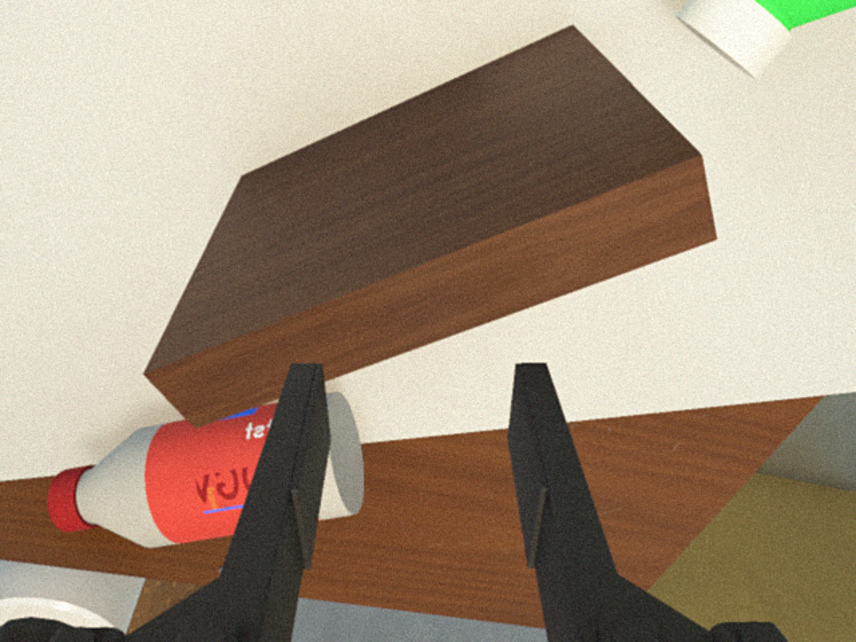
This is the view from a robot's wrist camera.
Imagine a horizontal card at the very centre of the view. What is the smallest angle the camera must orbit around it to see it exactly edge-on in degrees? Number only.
53
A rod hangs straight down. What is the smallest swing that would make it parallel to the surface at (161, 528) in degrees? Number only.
87
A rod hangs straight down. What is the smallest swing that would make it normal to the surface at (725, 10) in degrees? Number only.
45
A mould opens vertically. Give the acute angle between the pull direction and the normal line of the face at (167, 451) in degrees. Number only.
76
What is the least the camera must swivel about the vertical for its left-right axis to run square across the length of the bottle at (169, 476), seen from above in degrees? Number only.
80
